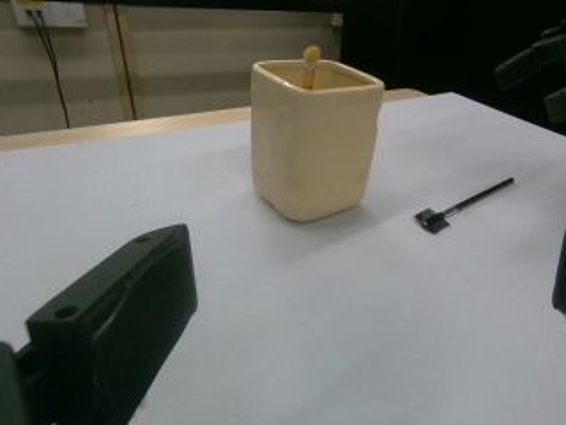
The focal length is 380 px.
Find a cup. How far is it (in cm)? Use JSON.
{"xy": [313, 126], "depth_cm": 26.1}
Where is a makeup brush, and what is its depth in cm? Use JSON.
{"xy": [312, 57], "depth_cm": 23.0}
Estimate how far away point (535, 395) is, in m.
0.206
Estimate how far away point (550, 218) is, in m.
0.367
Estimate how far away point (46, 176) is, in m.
0.328
